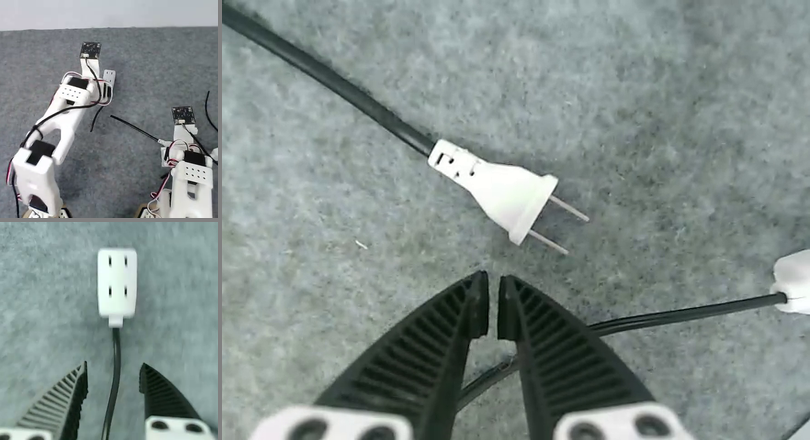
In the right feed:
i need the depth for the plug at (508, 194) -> 5 in
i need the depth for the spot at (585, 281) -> 6 in
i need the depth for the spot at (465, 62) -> 5 in
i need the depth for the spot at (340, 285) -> 6 in
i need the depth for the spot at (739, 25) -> 5 in
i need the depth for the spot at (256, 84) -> 5 in
